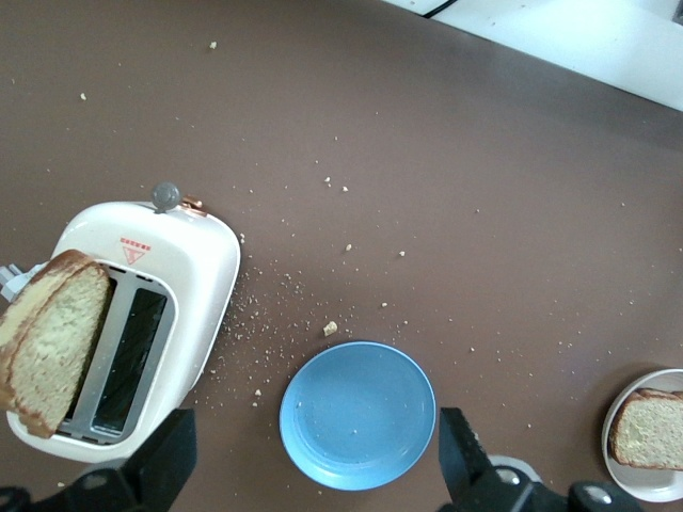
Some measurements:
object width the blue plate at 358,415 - 19.6 cm.
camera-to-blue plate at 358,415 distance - 53.4 cm.
